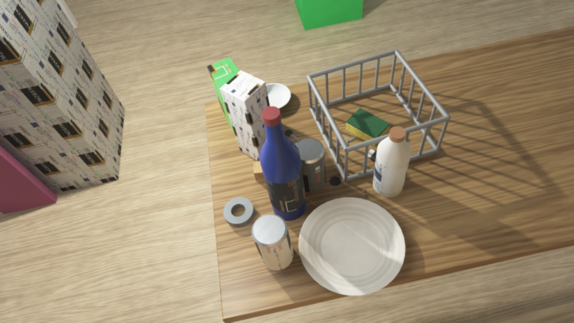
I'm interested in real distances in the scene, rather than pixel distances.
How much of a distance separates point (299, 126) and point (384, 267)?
1.371 feet

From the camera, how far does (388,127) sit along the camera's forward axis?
3.072ft

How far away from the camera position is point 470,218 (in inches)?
31.65

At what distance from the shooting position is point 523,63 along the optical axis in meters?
1.050

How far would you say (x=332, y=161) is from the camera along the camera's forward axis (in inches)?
36.47

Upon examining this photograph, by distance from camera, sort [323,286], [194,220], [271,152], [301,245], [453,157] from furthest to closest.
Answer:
[194,220], [453,157], [301,245], [323,286], [271,152]

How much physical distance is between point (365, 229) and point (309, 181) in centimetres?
15.5

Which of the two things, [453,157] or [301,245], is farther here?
[453,157]

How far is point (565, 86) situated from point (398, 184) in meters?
0.557

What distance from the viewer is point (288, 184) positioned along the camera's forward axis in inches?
28.73

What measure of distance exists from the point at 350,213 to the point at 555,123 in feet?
1.798

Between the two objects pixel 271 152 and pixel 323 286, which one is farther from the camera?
pixel 323 286

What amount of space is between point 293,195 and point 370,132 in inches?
10.94

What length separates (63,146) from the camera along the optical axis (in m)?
1.737

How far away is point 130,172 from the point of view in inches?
79.34

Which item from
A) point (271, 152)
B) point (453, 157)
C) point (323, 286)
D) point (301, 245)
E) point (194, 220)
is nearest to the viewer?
point (271, 152)

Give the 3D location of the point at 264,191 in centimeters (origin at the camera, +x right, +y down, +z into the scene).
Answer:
(-5.2, 7.0, 89.5)

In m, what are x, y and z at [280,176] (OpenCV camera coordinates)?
(-0.012, 0.027, 0.705)

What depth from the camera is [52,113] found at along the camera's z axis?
158.4 cm

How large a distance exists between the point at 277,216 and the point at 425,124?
363 mm

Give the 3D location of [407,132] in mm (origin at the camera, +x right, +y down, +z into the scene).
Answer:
(248, -60, 802)

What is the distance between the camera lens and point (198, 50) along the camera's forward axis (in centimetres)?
256.1

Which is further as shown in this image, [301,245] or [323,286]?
[301,245]
